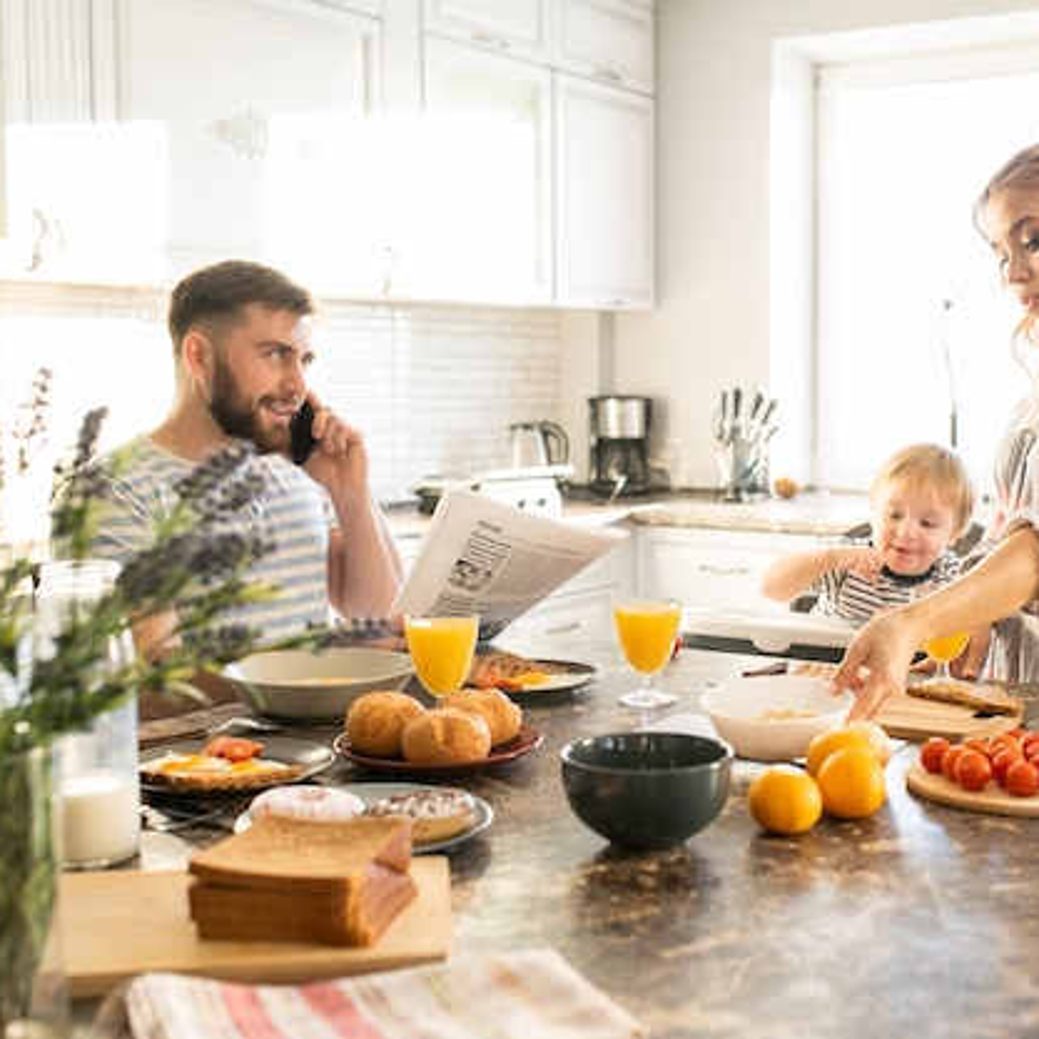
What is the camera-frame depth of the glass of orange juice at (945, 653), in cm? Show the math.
Edge pixels: (924, 651), (971, 638)
Physical size across the line of sight ≈ 6.6 cm
Size in the image = √((971 − 924)² + (651 − 638)²) = 49 px
Focal length ≈ 1570 px
Distance from the camera = focal length × physical size ÷ size in the image = 1570 × 6.6 ÷ 49 = 211.5 cm
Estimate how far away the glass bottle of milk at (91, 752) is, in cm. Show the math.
Edge pixels: (75, 562), (108, 867)
Physical size across the line of sight ≈ 27.0 cm
Size in the image = √((108 − 75)² + (867 − 562)²) = 307 px
Distance from the camera = focal length × physical size ÷ size in the image = 1570 × 27.0 ÷ 307 = 138.1 cm
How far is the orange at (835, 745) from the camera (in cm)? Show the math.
Edge pixels: (805, 764), (872, 737)
Physical size across the line of sight ≈ 7.2 cm
Size in the image = √((872 − 805)² + (764 − 737)²) = 72 px
Distance from the camera = focal length × physical size ÷ size in the image = 1570 × 7.2 ÷ 72 = 157.0 cm
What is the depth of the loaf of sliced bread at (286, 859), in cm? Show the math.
Edge pixels: (193, 856), (411, 859)
Physical size across the line of sight ≈ 16.5 cm
Size in the image = √((411 − 193)² + (859 − 856)²) = 218 px
Distance from the camera = focal length × physical size ÷ size in the image = 1570 × 16.5 ÷ 218 = 118.8 cm
